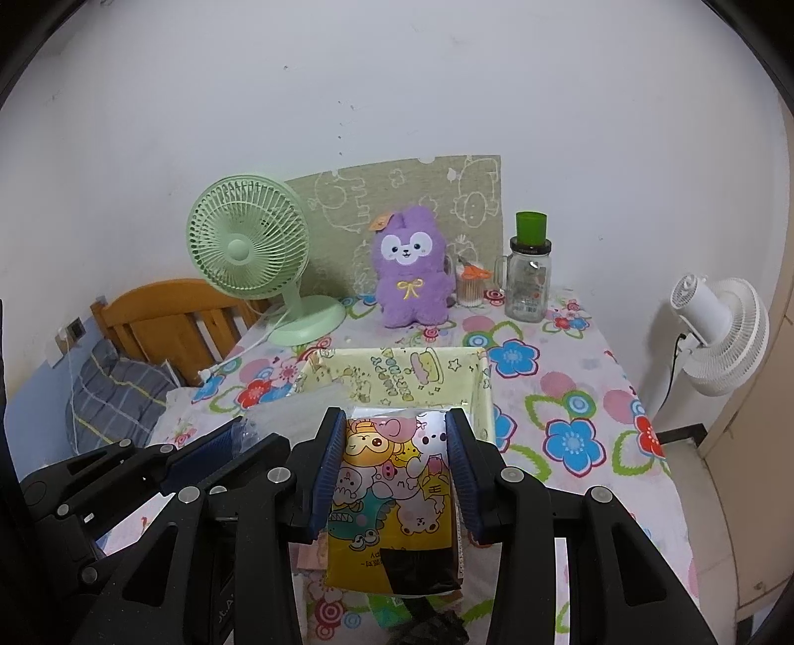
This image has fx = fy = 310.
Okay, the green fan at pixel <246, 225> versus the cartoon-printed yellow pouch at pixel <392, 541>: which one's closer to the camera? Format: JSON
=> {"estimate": "cartoon-printed yellow pouch"}
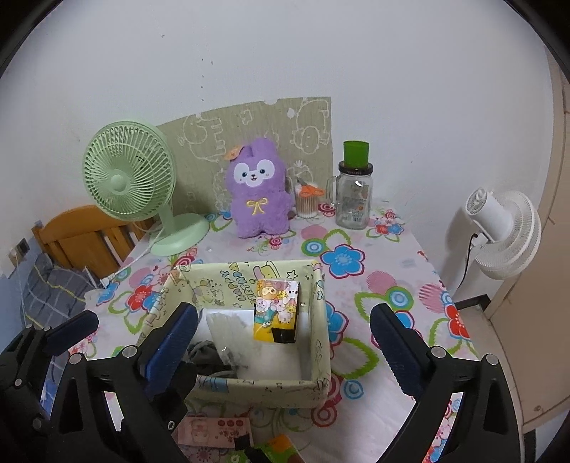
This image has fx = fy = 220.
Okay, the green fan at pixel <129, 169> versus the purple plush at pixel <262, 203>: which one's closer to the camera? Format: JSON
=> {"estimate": "green fan"}
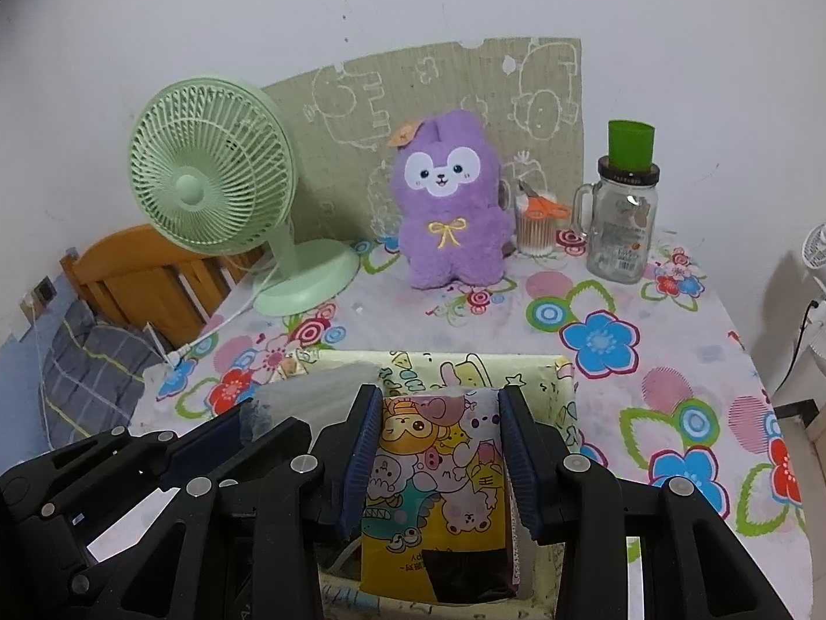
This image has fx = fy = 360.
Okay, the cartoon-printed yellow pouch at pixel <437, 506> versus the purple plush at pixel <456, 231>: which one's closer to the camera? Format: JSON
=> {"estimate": "cartoon-printed yellow pouch"}
